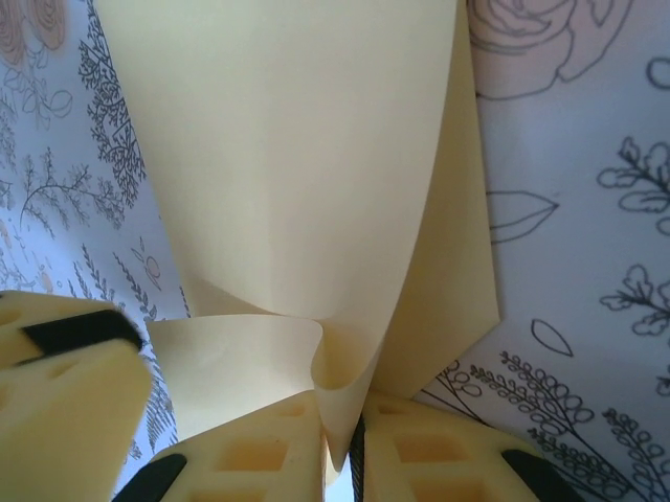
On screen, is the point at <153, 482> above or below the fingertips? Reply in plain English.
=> In the 2D image, the point at <153, 482> is below the fingertips.
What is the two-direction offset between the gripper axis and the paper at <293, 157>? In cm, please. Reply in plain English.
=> The in-plane displacement from the gripper axis to the paper at <293, 157> amounts to 1.0 cm to the left and 5.4 cm up.
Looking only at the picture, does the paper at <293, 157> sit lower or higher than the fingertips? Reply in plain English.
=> The paper at <293, 157> is higher in the picture.
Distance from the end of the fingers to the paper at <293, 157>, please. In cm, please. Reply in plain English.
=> The straight-line distance between the gripper tips and the paper at <293, 157> is 5.6 cm.
